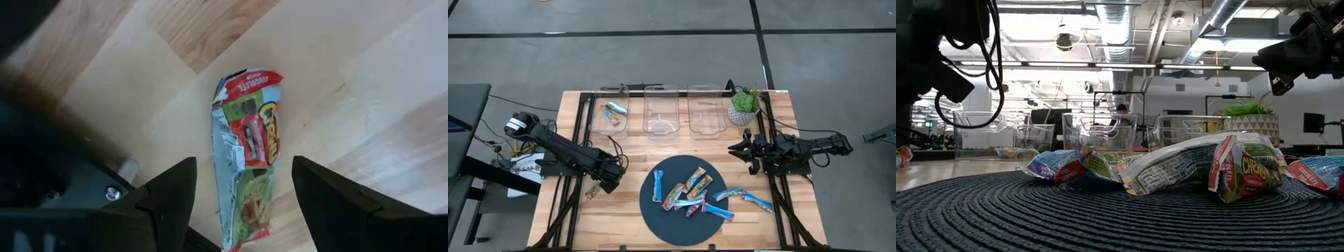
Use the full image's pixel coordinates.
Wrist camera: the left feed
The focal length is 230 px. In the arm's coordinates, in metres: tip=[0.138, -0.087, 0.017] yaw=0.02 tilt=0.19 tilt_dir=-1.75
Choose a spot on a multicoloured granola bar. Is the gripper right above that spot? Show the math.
Multicoloured granola bar: at (246, 155)
Spot straight below the gripper: (245, 155)
Offset right in the image ≈ 0.001 m
Offset up in the image ≈ 0.000 m
Image right, in the arm's axes = (cos(yaw), sin(yaw)) = (cos(0.02), sin(0.02)) = (1.000, 0.020)
Image up, in the arm's axes = (-sin(yaw), cos(yaw)) = (-0.020, 1.000)
Move = offset right × image right + offset up × image up = 0.001 × (1.000, 0.020) + 0.000 × (-0.020, 1.000) = (0.001, 0.000) m
New position = tip + move = (0.138, -0.087) + (0.001, 0.000) = (0.139, -0.087) m
Distance to move = √(0.001² + 0.000²) = 0.001 m
Lined up (within 0.02 m)? 0.001 < 0.02, so yes
